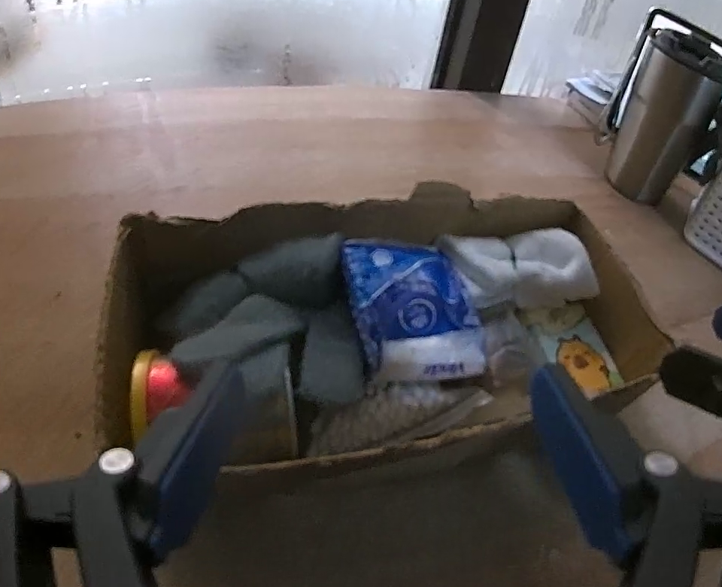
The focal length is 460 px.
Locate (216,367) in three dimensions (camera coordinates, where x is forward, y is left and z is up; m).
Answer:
(0.111, 0.036, -0.019)

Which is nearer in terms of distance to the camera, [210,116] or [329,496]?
[329,496]

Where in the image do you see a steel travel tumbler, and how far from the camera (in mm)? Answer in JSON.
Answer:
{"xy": [662, 117], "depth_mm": 324}

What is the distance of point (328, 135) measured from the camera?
391 mm

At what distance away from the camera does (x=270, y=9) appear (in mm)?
427

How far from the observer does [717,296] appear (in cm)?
32.0

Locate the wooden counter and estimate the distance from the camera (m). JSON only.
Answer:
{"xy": [10, 291], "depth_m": 0.234}

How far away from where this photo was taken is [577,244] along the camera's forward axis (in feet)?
0.781

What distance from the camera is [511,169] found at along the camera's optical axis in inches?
15.56

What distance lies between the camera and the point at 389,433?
18.5cm

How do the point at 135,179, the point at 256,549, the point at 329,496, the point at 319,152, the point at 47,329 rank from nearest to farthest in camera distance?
the point at 256,549 → the point at 329,496 → the point at 47,329 → the point at 135,179 → the point at 319,152

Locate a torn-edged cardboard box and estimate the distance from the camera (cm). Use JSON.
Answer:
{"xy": [613, 283], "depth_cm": 23.2}

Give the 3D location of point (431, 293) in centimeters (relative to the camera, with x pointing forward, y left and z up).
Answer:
(20.5, -3.1, 0.0)

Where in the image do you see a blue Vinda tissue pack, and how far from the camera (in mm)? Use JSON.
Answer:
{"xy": [414, 309], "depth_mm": 196}

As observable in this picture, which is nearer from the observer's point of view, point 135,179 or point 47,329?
point 47,329

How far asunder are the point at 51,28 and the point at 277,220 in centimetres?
42.3

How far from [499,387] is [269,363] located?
10.1 centimetres

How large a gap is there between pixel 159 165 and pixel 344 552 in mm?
302

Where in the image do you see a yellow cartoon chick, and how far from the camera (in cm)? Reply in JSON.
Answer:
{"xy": [582, 358], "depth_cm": 22.7}

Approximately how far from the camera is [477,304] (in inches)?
8.80

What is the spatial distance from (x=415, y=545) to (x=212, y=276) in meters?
0.158

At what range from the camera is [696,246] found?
0.352 m
